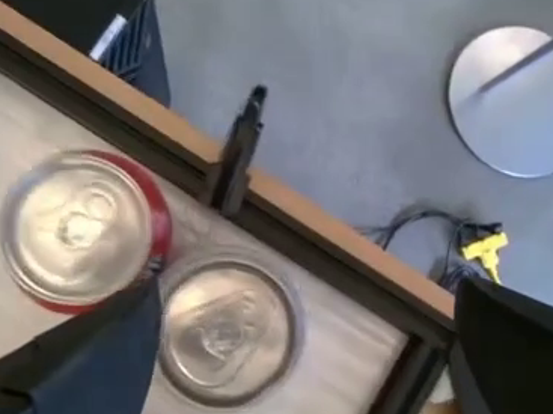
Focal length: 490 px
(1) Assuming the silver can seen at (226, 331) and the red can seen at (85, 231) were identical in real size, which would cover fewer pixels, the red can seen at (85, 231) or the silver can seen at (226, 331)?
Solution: the silver can
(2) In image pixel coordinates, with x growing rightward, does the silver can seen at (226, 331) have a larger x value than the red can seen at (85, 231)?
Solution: yes
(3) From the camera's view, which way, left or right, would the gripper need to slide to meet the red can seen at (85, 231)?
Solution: left
